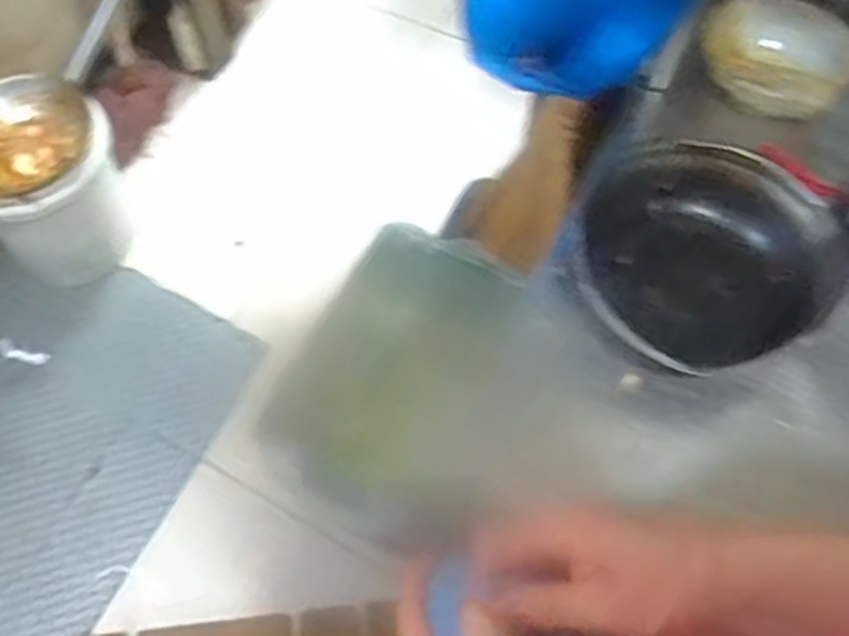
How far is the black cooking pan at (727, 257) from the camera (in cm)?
77.8
